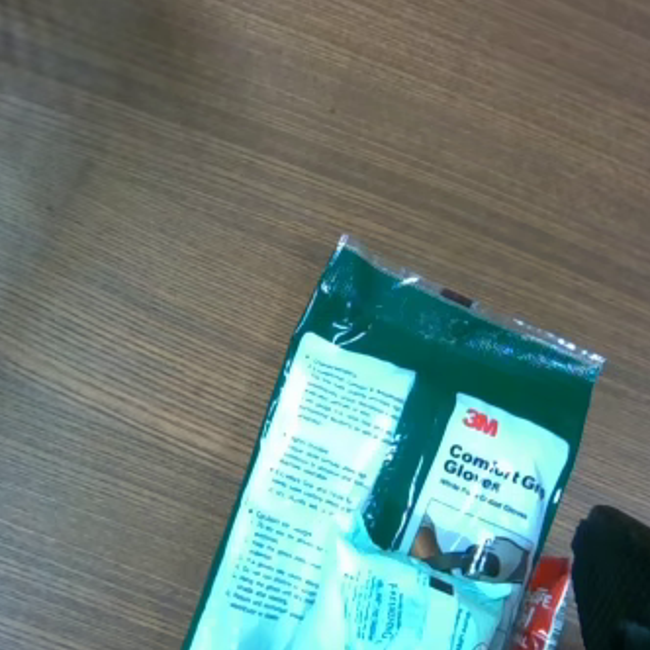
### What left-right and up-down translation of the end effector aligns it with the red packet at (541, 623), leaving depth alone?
Move 11.4 centimeters right and 13.8 centimeters down to align with the red packet at (541, 623).

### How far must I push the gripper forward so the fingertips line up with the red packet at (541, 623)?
9.6 centimeters ahead.

